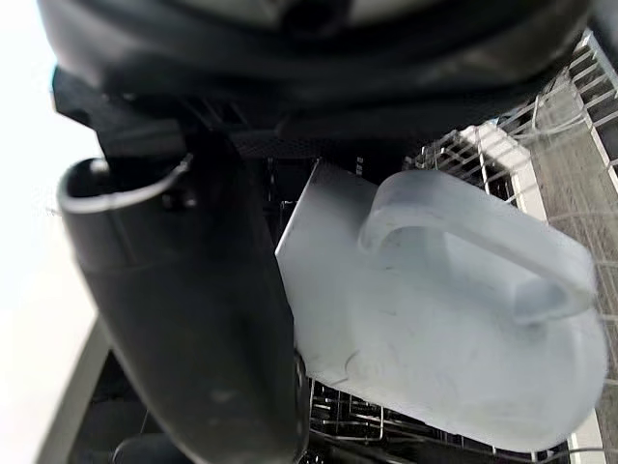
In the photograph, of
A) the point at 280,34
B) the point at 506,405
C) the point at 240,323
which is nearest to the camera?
the point at 280,34

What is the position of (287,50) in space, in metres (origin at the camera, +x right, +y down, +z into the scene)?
(-0.004, -0.026, 0.042)

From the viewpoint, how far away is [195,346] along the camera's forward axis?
5.9 centimetres

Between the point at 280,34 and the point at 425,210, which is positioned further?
the point at 425,210

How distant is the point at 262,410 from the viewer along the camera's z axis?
7.0 centimetres

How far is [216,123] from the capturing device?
0.052 metres

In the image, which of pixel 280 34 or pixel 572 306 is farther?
pixel 572 306

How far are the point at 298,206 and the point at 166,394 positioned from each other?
0.182ft

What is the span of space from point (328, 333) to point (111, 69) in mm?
73

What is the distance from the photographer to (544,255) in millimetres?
72

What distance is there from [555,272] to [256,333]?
0.245 ft

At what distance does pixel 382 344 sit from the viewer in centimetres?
8.1

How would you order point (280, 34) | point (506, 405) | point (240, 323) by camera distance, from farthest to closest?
point (506, 405)
point (240, 323)
point (280, 34)

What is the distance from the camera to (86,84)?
45 millimetres

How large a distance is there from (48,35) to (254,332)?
62mm

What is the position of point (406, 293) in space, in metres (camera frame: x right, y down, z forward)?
(0.027, 0.017, 0.084)

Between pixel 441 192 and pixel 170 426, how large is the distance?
0.085 meters

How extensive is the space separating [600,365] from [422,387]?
59 mm

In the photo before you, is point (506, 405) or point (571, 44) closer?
point (571, 44)

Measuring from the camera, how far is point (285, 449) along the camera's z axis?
0.251ft

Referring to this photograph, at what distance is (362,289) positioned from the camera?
82mm

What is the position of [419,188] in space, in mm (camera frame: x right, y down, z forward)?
(27, -12, 72)

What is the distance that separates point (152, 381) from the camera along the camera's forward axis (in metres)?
0.061
